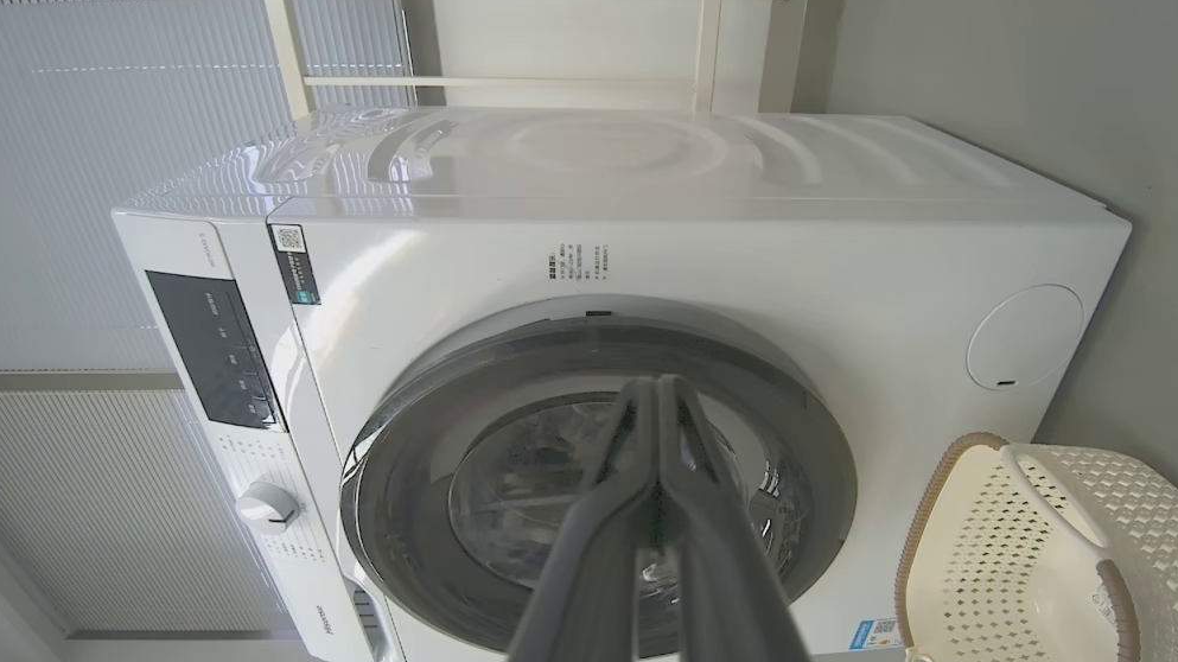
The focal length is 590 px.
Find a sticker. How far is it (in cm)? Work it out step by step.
Position in the image: (288, 243)
Edge pixels: (284, 225), (305, 304)
Size in the image = √((305 − 284)² + (304 − 225)²) = 82 px
Physical size ≈ 5.8 cm
Depth = focal length × physical size / size in the image = 590 × 5.8 / 82 = 41.7 cm
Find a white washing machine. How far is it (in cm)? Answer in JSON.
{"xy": [420, 269], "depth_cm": 41.1}
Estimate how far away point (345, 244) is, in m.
0.398
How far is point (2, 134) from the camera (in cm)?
108.1
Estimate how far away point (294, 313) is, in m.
0.418
